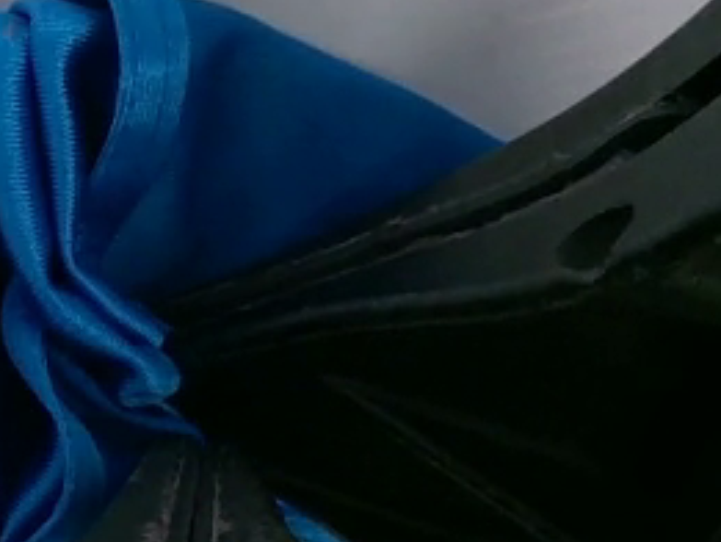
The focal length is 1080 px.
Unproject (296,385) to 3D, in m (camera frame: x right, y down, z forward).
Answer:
(-0.008, 0.014, 0.134)

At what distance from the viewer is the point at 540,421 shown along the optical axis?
0.124 m

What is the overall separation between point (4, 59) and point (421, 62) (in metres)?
0.066

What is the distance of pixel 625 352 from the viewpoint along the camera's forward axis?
115mm

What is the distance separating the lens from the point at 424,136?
16.1cm

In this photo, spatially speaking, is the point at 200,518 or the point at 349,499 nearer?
the point at 200,518

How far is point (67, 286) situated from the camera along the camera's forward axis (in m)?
0.133

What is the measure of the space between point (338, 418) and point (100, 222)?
0.129ft

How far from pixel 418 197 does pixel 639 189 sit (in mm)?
36

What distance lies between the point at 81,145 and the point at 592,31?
88 mm

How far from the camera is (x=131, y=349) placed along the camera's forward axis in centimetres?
13.3

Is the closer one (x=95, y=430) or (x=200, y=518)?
(x=200, y=518)

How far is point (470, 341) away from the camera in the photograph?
12.0 cm

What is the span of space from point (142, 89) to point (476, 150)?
2.22 inches

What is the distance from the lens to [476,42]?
172mm

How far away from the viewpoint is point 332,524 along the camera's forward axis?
0.462 ft

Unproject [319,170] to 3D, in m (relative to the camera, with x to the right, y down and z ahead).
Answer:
(-0.006, -0.014, 0.152)

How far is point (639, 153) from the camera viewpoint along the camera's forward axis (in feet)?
0.357

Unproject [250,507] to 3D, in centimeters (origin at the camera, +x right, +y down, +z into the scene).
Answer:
(-1.2, 2.5, 11.1)

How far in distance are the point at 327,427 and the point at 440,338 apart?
0.022m
